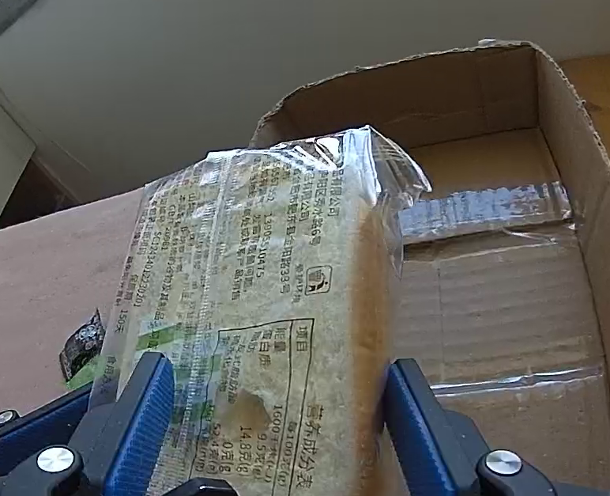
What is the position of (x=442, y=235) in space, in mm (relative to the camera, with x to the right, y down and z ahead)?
(75, -7, 258)

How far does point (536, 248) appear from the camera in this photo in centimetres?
23.2

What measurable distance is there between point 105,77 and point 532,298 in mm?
741

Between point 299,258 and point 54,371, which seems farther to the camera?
point 54,371

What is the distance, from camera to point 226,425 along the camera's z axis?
0.105 meters

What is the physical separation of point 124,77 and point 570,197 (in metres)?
0.712

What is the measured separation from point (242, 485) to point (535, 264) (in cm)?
18.8

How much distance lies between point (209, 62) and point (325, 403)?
0.708m

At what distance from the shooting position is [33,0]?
606 mm

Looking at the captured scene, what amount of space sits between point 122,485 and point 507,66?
0.889 ft

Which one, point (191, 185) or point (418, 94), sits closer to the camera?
point (191, 185)

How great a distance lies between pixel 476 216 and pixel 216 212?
169mm

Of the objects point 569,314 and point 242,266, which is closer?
point 242,266

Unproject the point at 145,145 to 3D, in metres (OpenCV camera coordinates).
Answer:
(-0.293, -0.189, 0.854)

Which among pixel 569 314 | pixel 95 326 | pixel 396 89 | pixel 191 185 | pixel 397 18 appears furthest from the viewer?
pixel 397 18

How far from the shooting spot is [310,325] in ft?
0.349

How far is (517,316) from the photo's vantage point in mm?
217

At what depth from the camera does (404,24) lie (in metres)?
0.647

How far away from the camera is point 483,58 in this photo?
0.820 feet

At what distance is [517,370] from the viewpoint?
7.96 inches

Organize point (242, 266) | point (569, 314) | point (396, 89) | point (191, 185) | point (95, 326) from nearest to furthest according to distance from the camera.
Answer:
point (242, 266) < point (191, 185) < point (569, 314) < point (396, 89) < point (95, 326)

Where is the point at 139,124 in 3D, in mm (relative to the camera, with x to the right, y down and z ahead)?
(-293, -220, 814)

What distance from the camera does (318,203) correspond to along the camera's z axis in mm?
120
